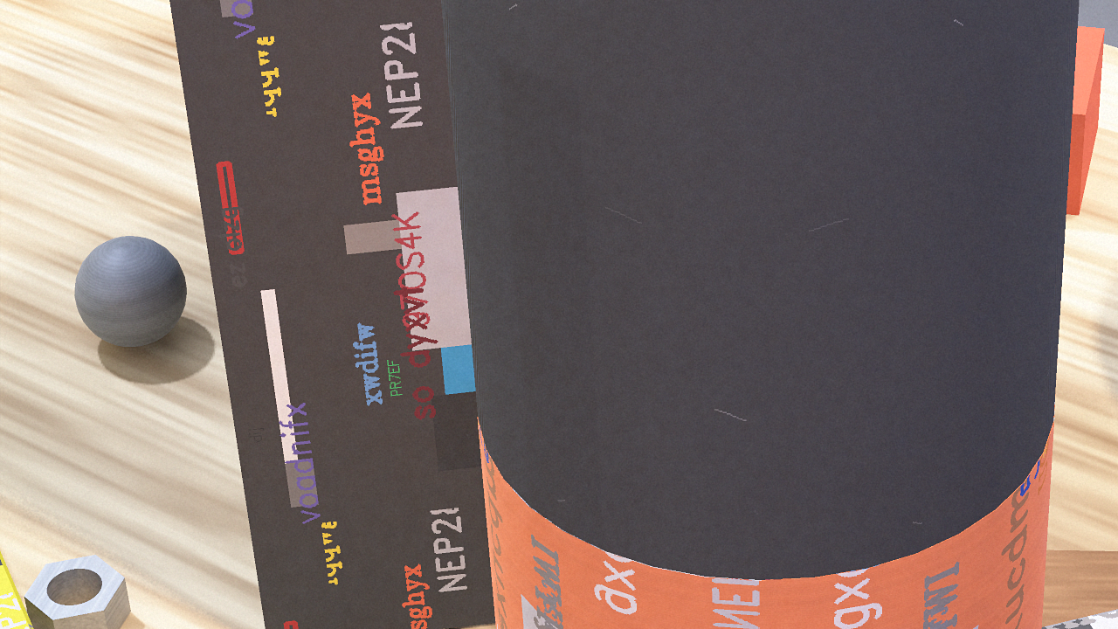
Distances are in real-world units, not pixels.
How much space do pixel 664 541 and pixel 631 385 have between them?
0.088ft

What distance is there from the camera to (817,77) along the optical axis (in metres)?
0.359

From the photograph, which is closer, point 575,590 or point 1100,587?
point 575,590

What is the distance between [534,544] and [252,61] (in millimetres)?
153

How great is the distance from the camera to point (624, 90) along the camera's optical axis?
0.363m

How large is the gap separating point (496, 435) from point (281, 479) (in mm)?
185

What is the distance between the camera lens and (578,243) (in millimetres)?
382

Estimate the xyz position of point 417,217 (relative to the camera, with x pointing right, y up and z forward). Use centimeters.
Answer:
(-2.8, 1.9, 56.6)

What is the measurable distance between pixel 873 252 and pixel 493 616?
0.272 meters

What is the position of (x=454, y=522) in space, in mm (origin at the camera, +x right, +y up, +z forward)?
(-22, -44, 613)

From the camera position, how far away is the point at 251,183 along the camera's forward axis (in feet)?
1.830

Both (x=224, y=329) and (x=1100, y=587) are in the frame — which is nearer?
(x=224, y=329)

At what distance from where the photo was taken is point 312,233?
56.6 cm

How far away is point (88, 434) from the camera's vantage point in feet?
2.277

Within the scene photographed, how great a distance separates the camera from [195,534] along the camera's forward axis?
66.2 centimetres

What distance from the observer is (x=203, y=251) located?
755 millimetres
